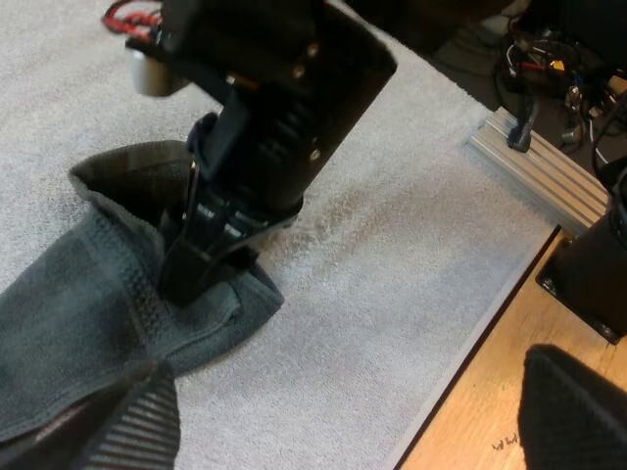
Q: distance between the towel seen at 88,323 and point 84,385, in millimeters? From the towel seen at 88,323 to point 84,385 it is 39 millimeters.
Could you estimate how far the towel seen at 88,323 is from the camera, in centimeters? Seen from the camera, the towel seen at 88,323 lies at a depth of 38.2 centimeters.
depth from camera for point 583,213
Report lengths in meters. From the lens, point 583,213 is about 0.586 meters away.
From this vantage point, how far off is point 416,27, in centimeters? From the lens, point 416,27 is about 24.5 centimeters away.
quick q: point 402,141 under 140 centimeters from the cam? yes
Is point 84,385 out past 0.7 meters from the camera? no
